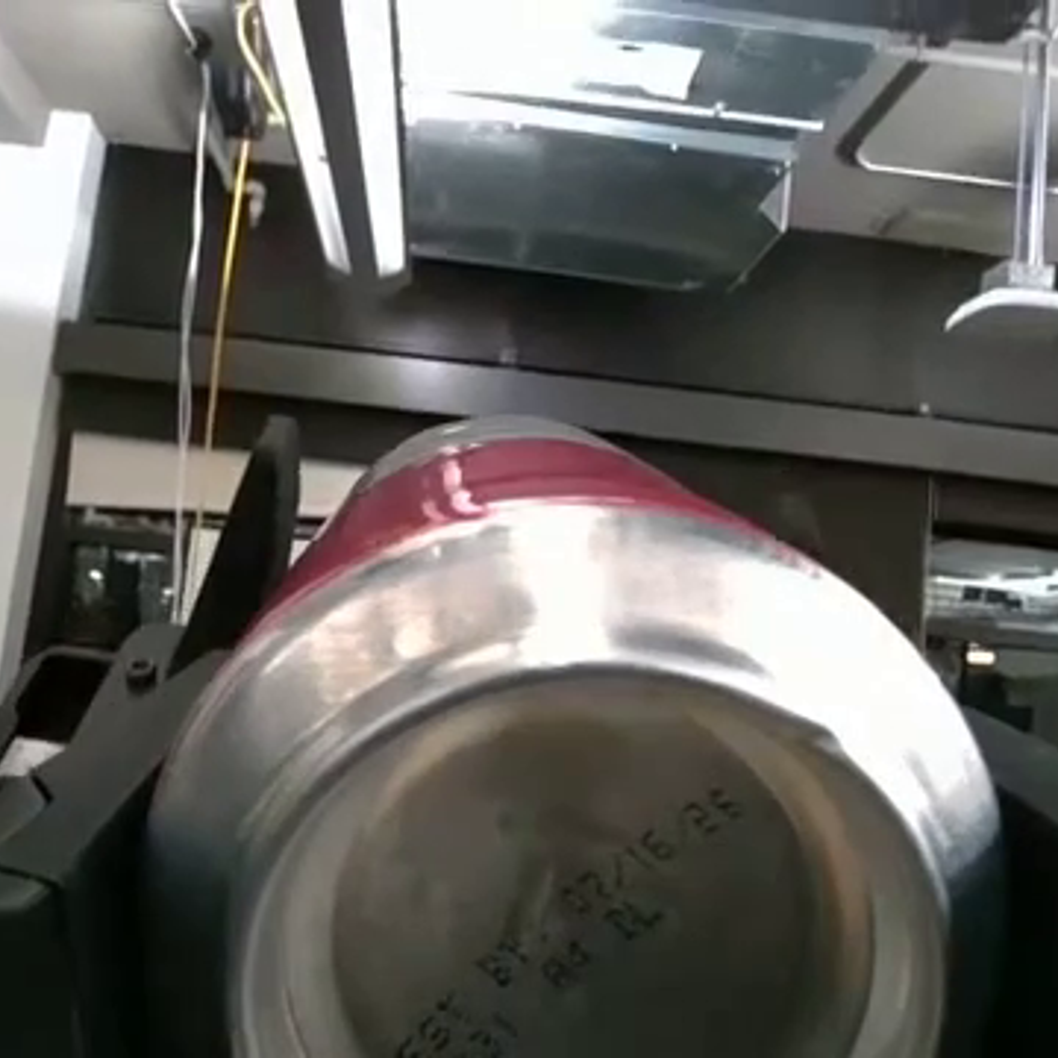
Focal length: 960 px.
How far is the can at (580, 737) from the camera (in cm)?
7.3
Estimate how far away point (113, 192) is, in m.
3.463
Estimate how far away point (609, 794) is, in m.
0.072
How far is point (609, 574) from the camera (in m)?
0.070
